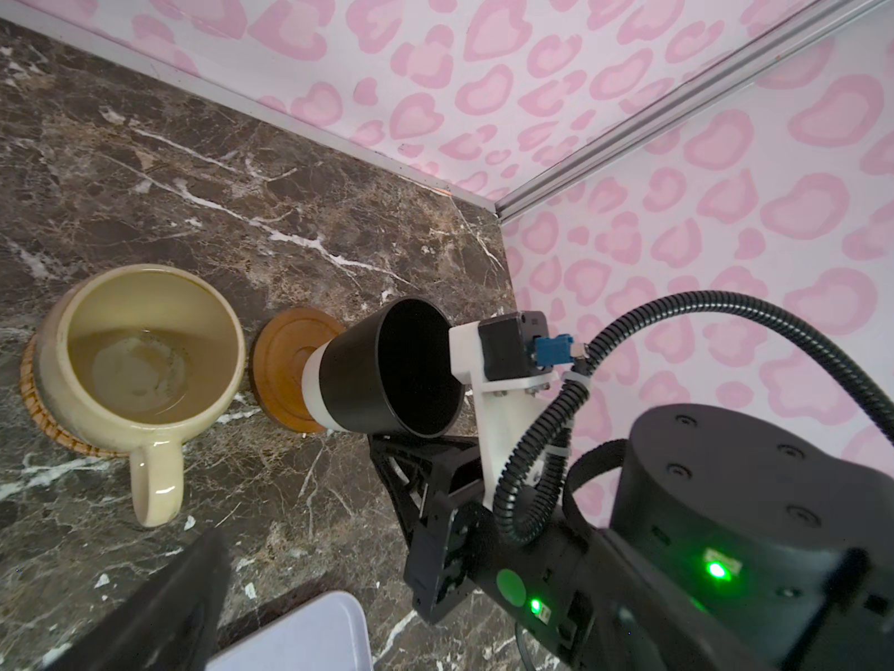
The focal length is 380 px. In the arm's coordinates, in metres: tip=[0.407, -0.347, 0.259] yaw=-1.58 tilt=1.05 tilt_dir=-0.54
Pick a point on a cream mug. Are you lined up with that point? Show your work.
Cream mug: pixel (143, 359)
Going straight down, the gripper lands at: (166, 518)
Offset right in the image ≈ -0.037 m
Offset up in the image ≈ 0.097 m
Image right, in the arm's axes = (cos(yaw), sin(yaw)) = (cos(-1.58), sin(-1.58)) = (-0.009, -1.000)
Image up, in the arm's axes = (-sin(yaw), cos(yaw)) = (1.000, -0.009)
Move = offset right × image right + offset up × image up = -0.037 × (-0.009, -1.000) + 0.097 × (1.000, -0.009) = (0.097, 0.036) m
Target = tip + move = (0.407, -0.347) + (0.097, 0.036) = (0.504, -0.311) m
Distance to move = √(0.097² + 0.036²) = 0.103 m
Lined up (within 0.02 m)? 0.103 ≥ 0.02, so no
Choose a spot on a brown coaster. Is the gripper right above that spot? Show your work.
Brown coaster: pixel (282, 359)
Going straight down, the gripper lands at: (166, 518)
Offset right in the image ≈ 0.063 m
Offset up in the image ≈ 0.118 m
Image right, in the arm's axes = (cos(yaw), sin(yaw)) = (cos(-1.58), sin(-1.58)) = (-0.009, -1.000)
Image up, in the arm's axes = (-sin(yaw), cos(yaw)) = (1.000, -0.009)
Move = offset right × image right + offset up × image up = 0.063 × (-0.009, -1.000) + 0.118 × (1.000, -0.009) = (0.117, -0.064) m
Target = tip + move = (0.407, -0.347) + (0.117, -0.064) = (0.524, -0.411) m
Distance to move = √(0.117² + (-0.064)²) = 0.133 m
Lined up (within 0.02 m)? 0.133 ≥ 0.02, so no
